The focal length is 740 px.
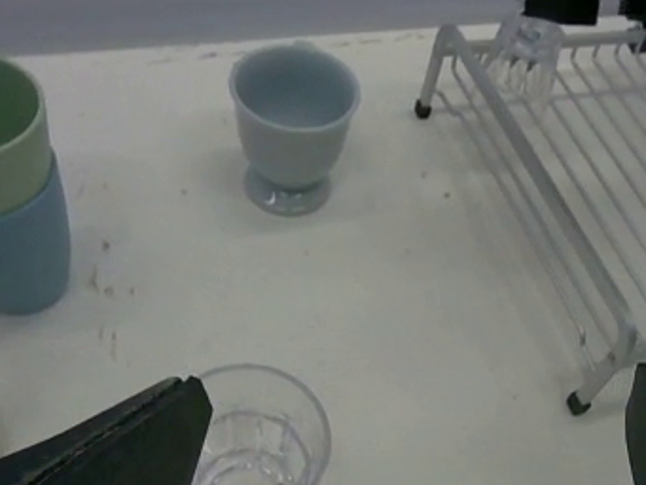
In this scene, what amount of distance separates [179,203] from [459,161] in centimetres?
22.6

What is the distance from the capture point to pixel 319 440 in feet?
1.32

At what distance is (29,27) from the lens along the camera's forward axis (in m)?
0.67

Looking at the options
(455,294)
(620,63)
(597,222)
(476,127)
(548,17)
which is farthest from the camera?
(620,63)

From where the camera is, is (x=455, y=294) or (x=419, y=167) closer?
(x=455, y=294)

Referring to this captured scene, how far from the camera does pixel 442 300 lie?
0.53 meters

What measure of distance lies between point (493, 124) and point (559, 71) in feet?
0.38

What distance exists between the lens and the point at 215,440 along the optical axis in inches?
17.62

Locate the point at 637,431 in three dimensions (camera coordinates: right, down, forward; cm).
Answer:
(6.0, 3.6, 13.3)

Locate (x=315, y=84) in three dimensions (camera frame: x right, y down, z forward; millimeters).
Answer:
(-3, -111, 542)

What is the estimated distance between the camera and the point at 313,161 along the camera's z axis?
52.0 cm

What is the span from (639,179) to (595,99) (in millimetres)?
102

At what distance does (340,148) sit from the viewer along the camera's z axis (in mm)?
527

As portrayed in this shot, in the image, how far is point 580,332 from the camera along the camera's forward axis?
512 mm

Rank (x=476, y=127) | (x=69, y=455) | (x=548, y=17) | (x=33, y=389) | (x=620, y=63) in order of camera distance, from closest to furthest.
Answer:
(x=69, y=455), (x=548, y=17), (x=33, y=389), (x=476, y=127), (x=620, y=63)

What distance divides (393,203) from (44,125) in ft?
0.86

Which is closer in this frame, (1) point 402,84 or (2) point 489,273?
(2) point 489,273

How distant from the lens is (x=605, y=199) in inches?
23.78

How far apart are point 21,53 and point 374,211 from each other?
33.5 centimetres

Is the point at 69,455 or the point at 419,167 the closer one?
the point at 69,455

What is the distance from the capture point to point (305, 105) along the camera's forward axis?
550 mm

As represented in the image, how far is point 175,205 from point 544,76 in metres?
0.30

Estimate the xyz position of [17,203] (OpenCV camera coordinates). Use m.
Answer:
(-0.155, -0.019, 0.414)
